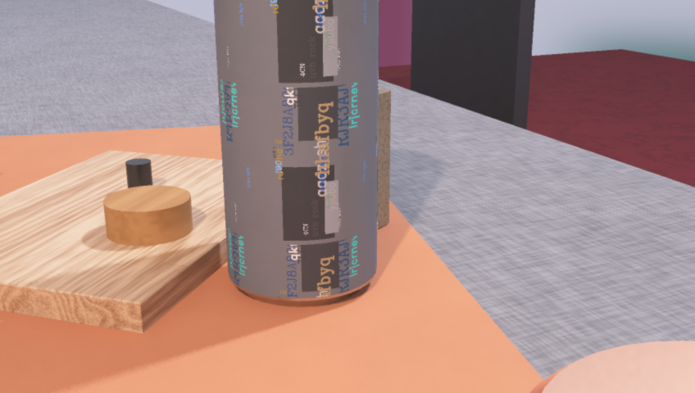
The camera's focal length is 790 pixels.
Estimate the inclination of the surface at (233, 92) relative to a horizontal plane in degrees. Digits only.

90

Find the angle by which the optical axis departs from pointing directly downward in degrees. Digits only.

72

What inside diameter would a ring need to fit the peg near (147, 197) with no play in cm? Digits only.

3.2

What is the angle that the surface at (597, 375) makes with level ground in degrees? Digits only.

0

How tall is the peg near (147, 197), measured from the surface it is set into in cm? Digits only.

1.3

